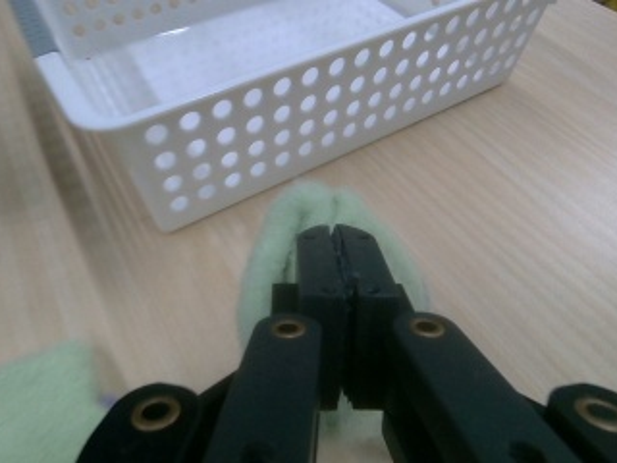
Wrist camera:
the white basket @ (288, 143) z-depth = 9 inches
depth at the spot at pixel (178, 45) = 13 inches
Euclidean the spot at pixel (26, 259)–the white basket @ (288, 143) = 6 inches
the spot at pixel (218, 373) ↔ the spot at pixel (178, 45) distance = 10 inches
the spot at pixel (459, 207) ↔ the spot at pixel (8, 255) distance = 10 inches
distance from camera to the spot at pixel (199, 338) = 8 inches
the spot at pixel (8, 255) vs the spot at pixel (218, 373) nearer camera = the spot at pixel (218, 373)
